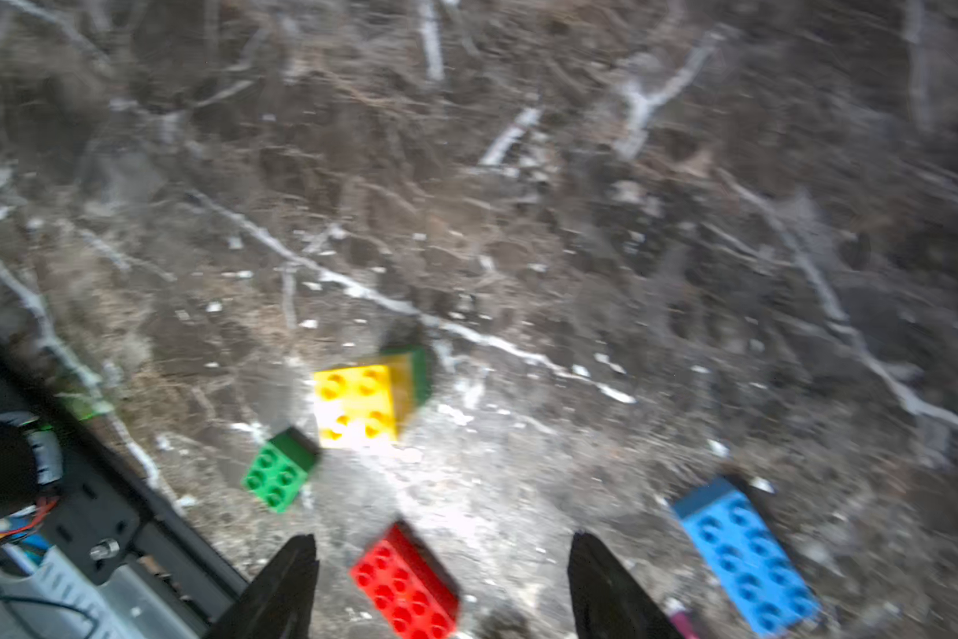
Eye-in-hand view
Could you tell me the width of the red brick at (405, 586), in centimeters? Approximately 3.7 cm.
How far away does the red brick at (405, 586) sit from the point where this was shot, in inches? Approximately 9.0 in.
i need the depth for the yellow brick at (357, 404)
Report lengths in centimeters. Approximately 18.7 cm.
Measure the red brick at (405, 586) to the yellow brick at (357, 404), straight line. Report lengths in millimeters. Approximately 117 mm.
